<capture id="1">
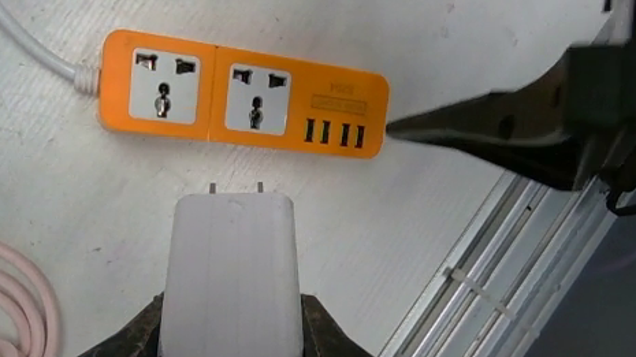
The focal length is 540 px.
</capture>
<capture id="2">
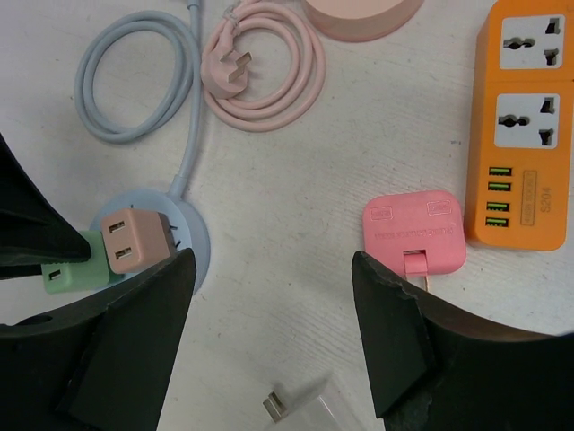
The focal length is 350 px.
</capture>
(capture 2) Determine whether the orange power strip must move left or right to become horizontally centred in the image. Left
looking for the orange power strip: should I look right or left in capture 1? Left
